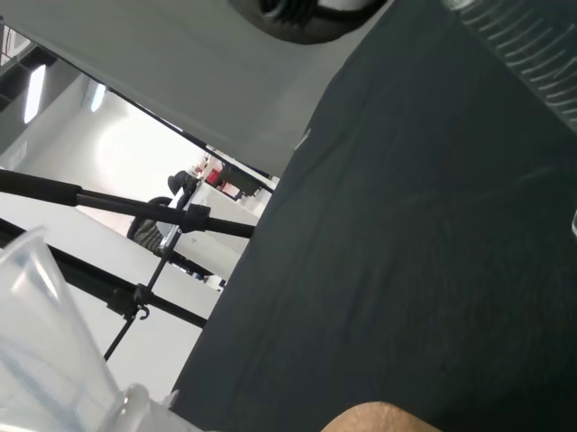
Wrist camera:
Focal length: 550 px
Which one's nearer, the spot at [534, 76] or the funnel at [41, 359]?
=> the funnel at [41, 359]
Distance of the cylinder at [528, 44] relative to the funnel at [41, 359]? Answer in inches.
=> Roughly 5.0 inches in a straight line.
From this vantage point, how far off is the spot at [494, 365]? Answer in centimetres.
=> Estimated at 16.5 centimetres.
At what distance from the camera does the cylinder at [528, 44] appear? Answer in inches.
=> Close to 5.1 inches.
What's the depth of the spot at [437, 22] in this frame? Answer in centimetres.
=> 48.1 centimetres from the camera.
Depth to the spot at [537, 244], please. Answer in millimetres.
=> About 180 millimetres from the camera.
